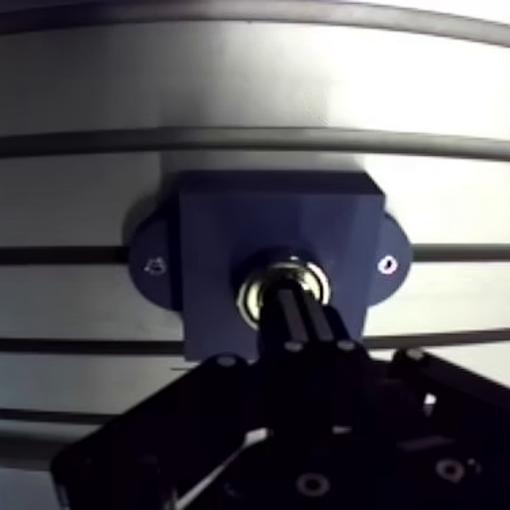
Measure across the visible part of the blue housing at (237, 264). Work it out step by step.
Physical size ≈ 11.9 cm
Endpoints: (128, 268), (413, 260)
Size in the image = √((413 − 128)² + (268 − 260)²) = 285 px
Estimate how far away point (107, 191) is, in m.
0.205
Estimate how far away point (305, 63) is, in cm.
18.0
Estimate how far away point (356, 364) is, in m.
0.127
